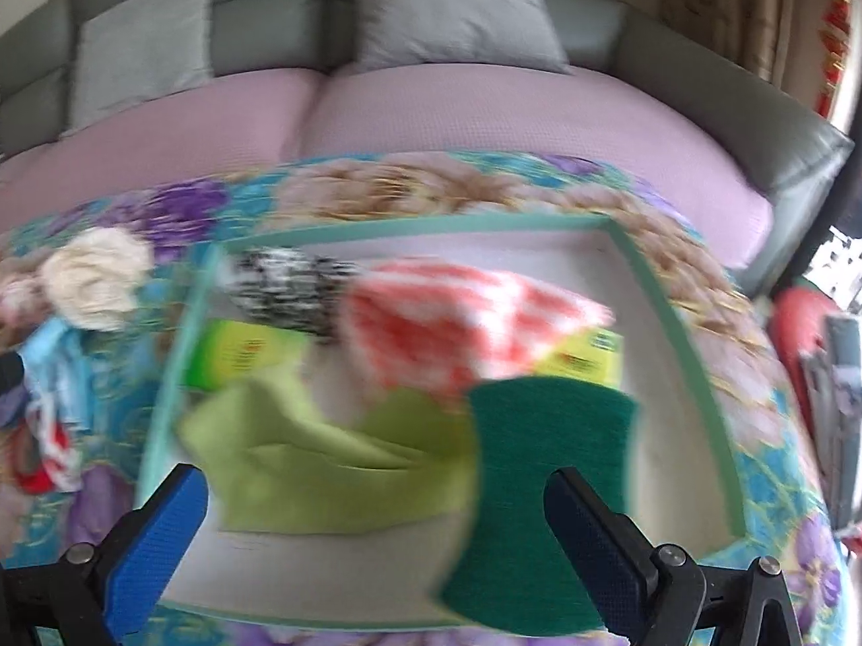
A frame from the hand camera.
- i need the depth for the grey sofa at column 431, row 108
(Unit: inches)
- Approximately 18.6 inches.
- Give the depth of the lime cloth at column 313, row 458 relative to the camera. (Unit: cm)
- Approximately 17.3 centimeters.
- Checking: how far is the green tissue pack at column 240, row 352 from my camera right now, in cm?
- Approximately 21.4 centimeters.
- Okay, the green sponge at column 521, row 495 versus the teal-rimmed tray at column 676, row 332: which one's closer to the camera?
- The green sponge.
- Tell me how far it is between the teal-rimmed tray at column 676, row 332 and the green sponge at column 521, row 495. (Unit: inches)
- Approximately 6.2 inches.
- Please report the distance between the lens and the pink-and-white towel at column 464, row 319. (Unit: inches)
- Approximately 6.9 inches.
